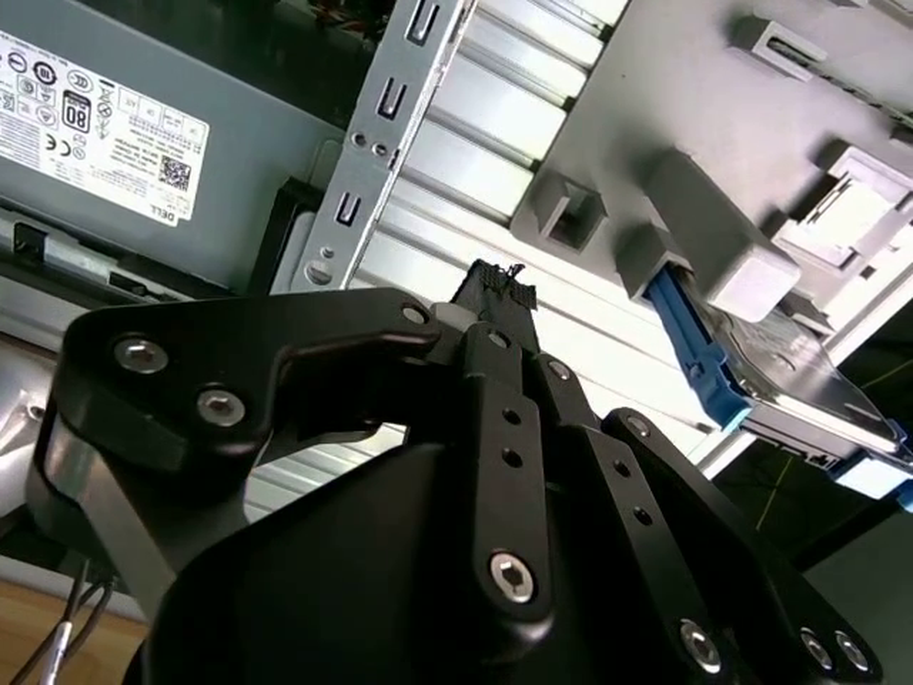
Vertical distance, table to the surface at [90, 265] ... 16.6 cm
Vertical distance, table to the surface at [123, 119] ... 15.6 cm
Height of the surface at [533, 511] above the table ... 29.4 cm
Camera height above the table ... 34.5 cm
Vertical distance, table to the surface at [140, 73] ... 15.6 cm
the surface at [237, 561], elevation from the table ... 30.9 cm
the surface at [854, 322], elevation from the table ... 0.0 cm
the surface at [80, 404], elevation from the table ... 29.4 cm
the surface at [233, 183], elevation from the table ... 15.7 cm
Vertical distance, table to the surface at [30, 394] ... 2.4 cm
